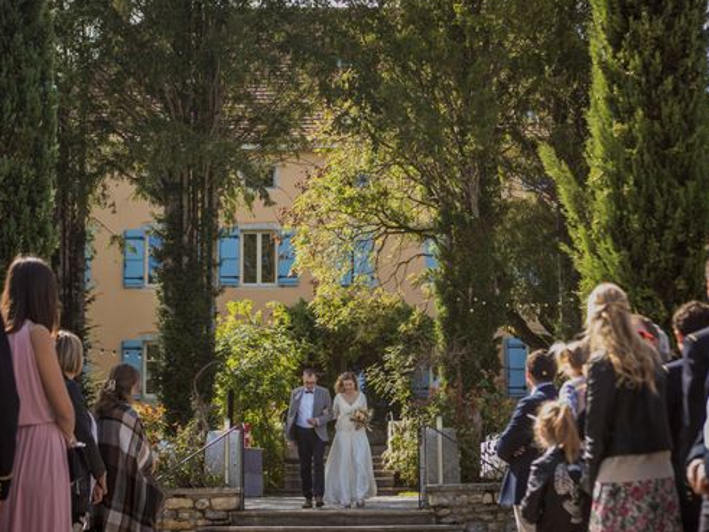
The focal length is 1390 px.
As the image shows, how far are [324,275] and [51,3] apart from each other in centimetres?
947

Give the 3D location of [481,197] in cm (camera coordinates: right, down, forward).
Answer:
(217, -117, 2376)

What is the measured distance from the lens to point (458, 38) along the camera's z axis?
24076mm

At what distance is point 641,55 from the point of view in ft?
56.6

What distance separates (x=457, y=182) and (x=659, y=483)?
17.3 metres

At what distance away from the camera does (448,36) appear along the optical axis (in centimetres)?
2384

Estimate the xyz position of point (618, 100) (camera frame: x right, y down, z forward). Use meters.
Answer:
(3.28, -2.05, 17.31)

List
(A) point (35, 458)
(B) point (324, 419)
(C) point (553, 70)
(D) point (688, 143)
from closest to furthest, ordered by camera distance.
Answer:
(A) point (35, 458), (D) point (688, 143), (B) point (324, 419), (C) point (553, 70)

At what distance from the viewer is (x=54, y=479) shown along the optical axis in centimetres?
685

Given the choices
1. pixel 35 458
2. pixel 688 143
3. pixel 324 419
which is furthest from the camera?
pixel 324 419

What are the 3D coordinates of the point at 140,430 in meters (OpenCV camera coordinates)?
(-1.42, 1.09, 9.22)

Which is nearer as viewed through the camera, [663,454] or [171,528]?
[663,454]

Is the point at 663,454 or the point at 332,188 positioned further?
the point at 332,188

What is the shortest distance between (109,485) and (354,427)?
1214 centimetres

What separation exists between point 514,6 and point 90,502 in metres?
17.3

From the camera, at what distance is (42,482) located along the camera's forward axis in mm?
6805

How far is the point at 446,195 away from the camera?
24.2 m

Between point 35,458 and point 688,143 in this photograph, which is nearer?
point 35,458

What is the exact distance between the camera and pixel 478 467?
64.6 ft

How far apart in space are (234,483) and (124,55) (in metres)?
7.69

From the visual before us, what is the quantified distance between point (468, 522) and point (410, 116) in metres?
7.16

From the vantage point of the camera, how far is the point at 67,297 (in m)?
23.2

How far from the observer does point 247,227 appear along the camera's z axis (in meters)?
39.1
